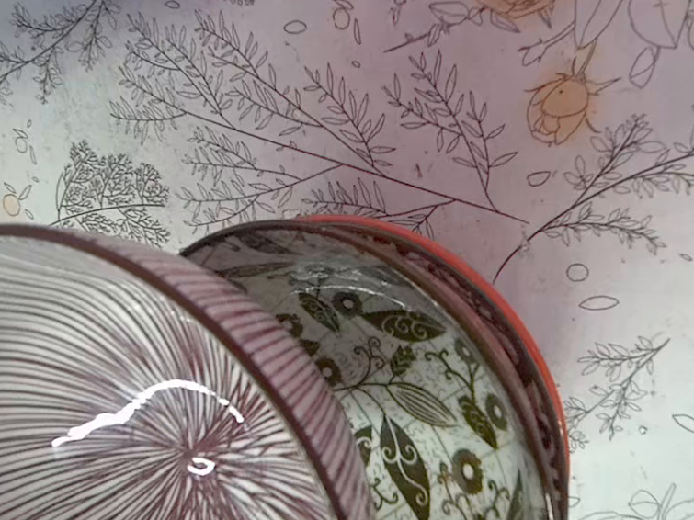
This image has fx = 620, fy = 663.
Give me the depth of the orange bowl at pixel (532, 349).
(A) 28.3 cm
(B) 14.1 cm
B
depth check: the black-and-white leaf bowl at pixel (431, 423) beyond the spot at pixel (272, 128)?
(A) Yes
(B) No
B
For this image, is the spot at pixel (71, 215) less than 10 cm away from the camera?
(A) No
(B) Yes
A
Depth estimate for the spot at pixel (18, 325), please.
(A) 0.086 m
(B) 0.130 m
B
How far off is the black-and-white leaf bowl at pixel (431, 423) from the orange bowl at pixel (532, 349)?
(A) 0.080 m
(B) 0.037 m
B
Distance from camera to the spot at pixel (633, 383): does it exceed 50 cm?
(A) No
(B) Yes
A
